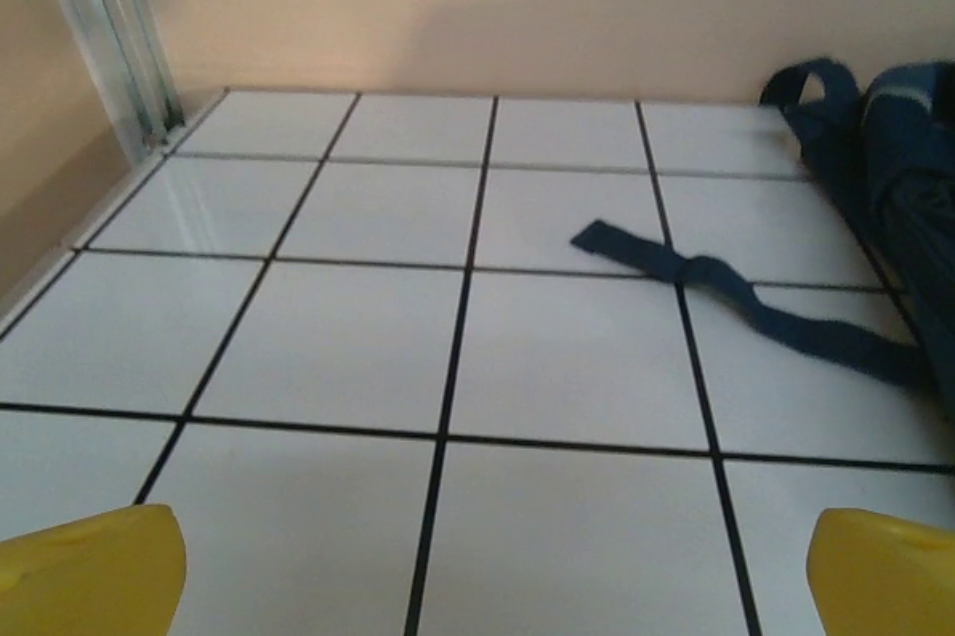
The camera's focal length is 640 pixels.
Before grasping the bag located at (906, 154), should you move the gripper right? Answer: yep
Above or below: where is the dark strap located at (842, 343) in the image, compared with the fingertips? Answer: above
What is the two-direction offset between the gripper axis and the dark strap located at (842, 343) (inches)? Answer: right: 5.8 inches and down: 2.3 inches
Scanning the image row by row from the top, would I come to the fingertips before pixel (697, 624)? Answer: yep
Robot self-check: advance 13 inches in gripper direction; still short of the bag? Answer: nope
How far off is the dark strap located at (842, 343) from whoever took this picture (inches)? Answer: approximately 10.4 inches
